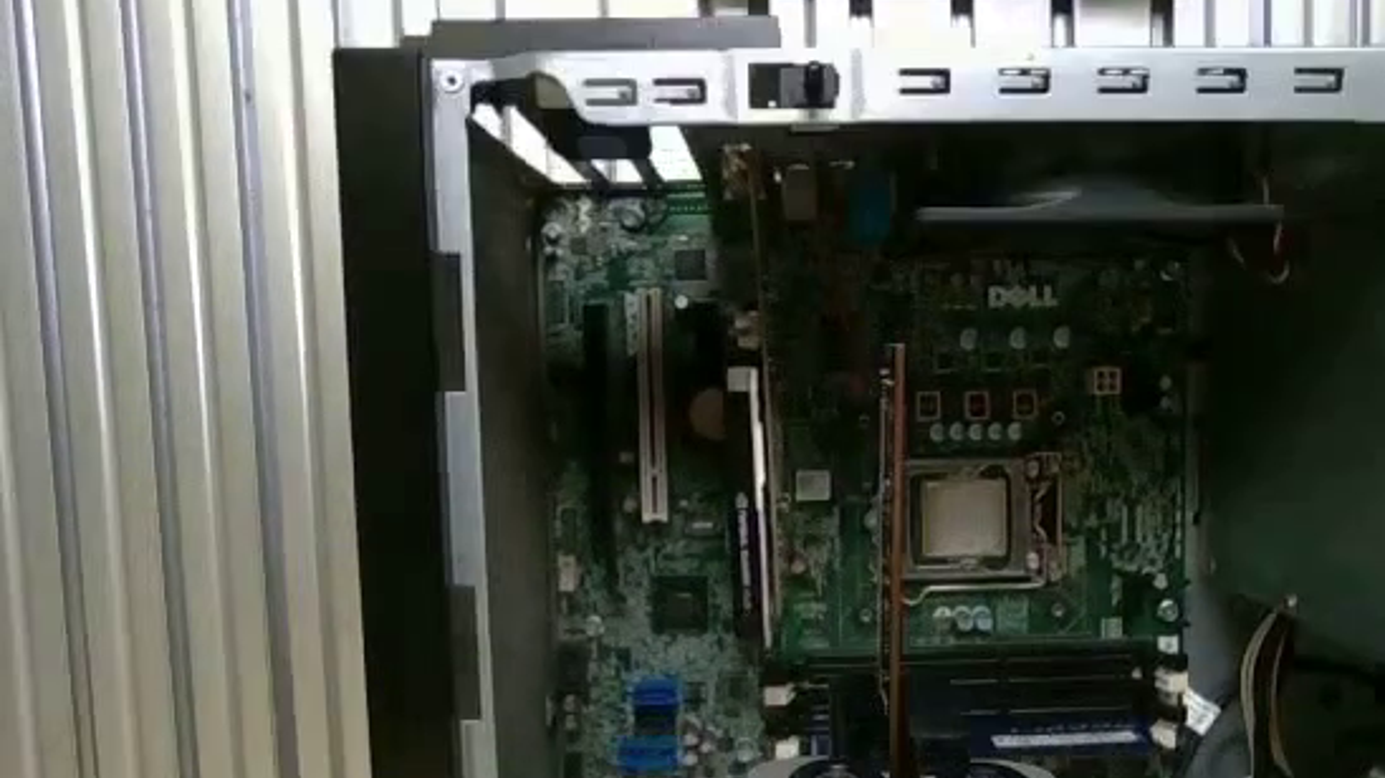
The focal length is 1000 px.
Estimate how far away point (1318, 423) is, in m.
0.308
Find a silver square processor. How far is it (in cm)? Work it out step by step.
Position in the image: (964, 508)
Opposite edges: (921, 517), (1007, 517)
Span in the image = 1007 − 921 = 86 px
Physical span ≈ 3.3 cm
Distance from the camera = focal length × physical span ÷ span in the image = 1000 × 3.3 ÷ 86 = 38.4 cm
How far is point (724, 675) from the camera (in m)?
0.390
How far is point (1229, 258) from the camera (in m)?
0.365
